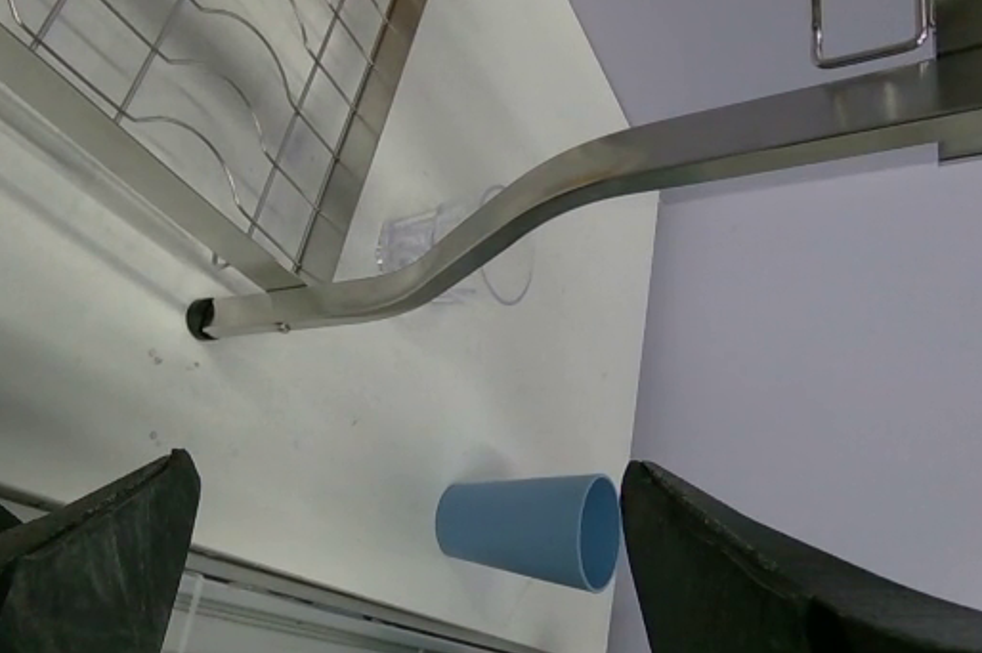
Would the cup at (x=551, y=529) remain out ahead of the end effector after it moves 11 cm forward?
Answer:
yes
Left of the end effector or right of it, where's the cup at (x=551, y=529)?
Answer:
right
